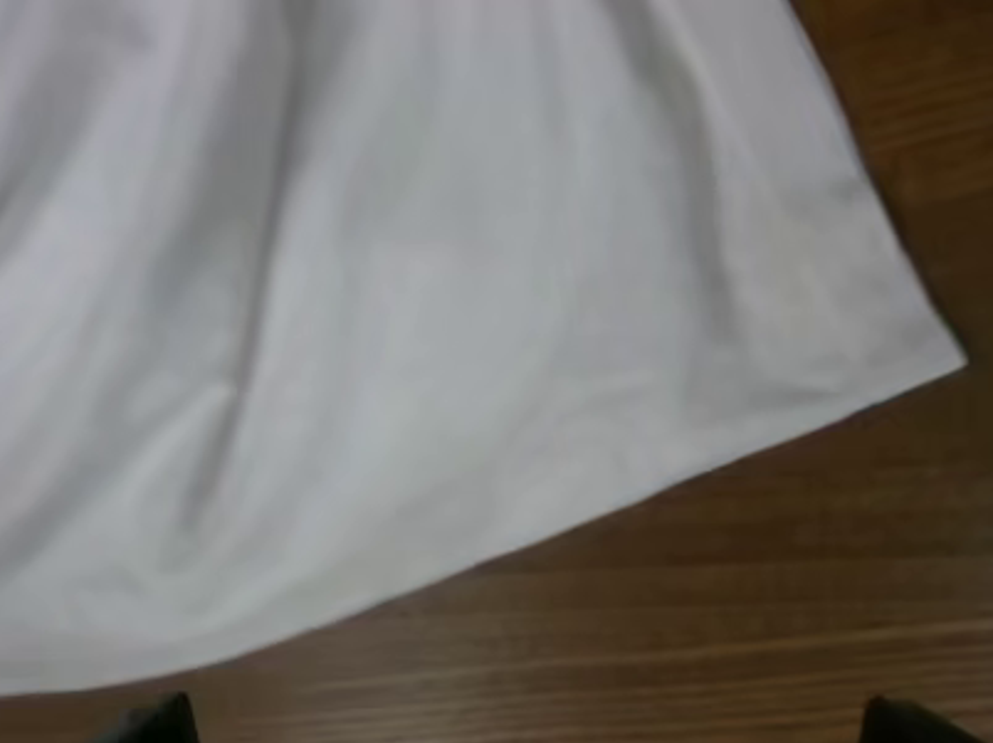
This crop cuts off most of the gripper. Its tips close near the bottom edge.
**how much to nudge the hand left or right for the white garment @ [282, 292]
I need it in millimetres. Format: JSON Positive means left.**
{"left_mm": 86}

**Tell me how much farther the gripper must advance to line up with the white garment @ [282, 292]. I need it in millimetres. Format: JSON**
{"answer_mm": 182}

